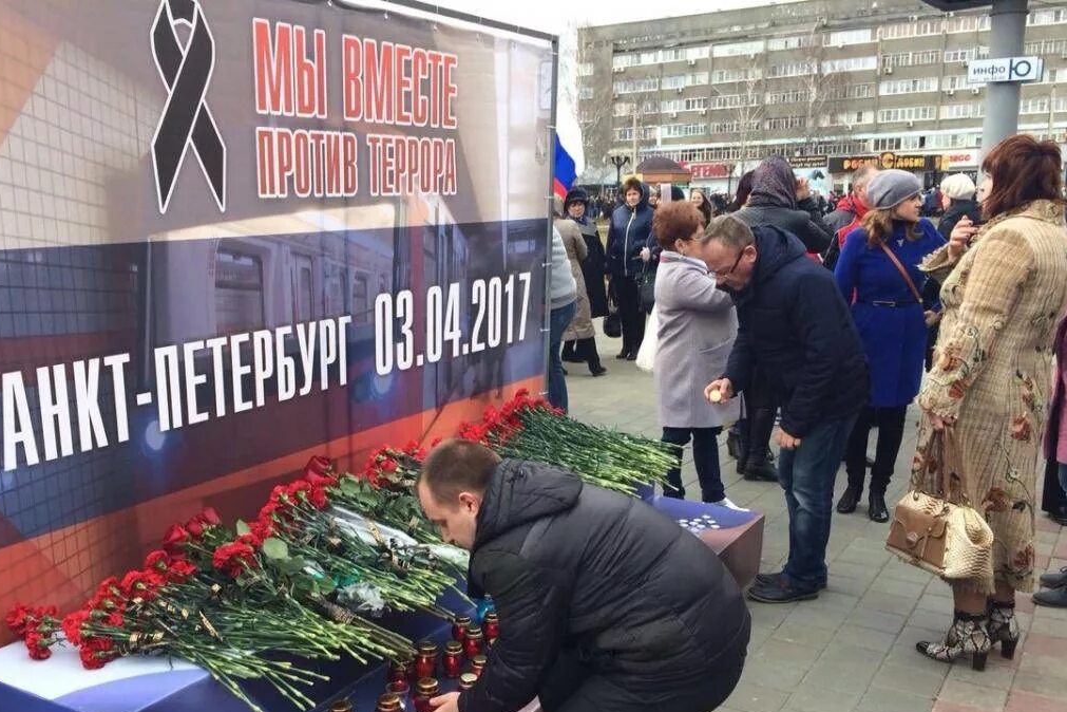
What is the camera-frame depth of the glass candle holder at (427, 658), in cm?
348.8
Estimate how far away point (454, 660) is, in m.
3.59
